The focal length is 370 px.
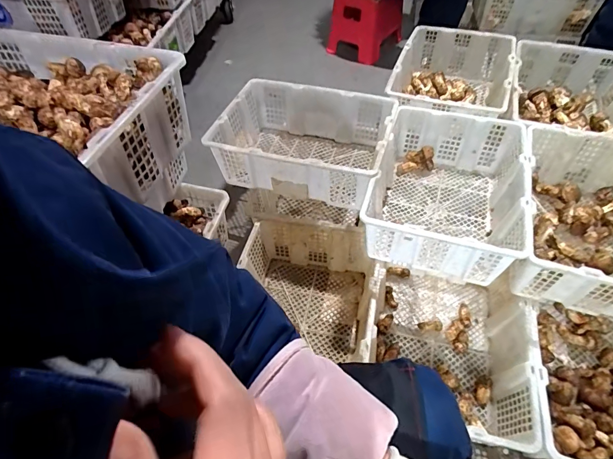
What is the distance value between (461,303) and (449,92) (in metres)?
0.79

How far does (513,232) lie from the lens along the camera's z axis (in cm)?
81.6

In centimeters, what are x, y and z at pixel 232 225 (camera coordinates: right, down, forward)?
(-25.4, -1.3, 126.1)

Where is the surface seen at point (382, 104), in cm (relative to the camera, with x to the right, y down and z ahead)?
(22.8, -37.5, 110.4)

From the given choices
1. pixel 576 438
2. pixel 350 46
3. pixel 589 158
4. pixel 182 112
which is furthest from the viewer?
pixel 350 46

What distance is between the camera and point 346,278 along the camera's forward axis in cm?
109.4

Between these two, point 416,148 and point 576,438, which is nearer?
point 576,438

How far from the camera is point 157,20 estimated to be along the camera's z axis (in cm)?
136.4

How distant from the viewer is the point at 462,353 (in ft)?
3.08

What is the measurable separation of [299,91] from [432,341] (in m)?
0.83

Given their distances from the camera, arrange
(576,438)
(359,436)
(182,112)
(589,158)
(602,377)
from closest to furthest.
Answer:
1. (359,436)
2. (182,112)
3. (576,438)
4. (602,377)
5. (589,158)

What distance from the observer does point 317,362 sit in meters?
0.36

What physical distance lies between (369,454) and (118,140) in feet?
1.62

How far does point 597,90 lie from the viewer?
1.28m

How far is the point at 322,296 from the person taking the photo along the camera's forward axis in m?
1.06

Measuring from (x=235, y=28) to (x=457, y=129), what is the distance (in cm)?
143.2

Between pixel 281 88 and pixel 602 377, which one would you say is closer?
pixel 602 377

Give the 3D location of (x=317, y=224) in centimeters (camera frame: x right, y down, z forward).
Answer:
(3.1, -1.5, 99.5)

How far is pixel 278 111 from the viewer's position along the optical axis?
48.40 inches

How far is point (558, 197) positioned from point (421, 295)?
461mm

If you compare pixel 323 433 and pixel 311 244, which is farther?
pixel 311 244

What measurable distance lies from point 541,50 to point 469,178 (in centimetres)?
60.9

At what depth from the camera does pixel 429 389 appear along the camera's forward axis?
409 millimetres
